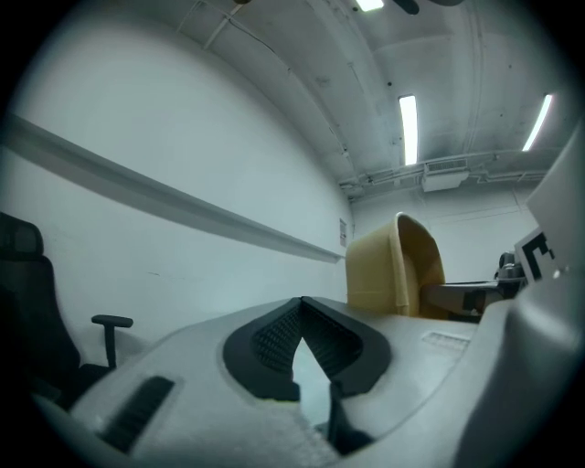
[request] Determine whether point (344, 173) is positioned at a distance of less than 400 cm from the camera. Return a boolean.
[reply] True
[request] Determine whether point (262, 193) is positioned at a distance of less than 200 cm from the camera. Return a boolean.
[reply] True
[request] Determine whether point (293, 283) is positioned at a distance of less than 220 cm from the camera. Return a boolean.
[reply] True
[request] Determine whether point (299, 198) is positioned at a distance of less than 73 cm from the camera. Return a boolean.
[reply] False
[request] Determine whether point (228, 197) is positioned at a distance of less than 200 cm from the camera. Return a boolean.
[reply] True
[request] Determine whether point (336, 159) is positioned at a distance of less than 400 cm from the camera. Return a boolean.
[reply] True
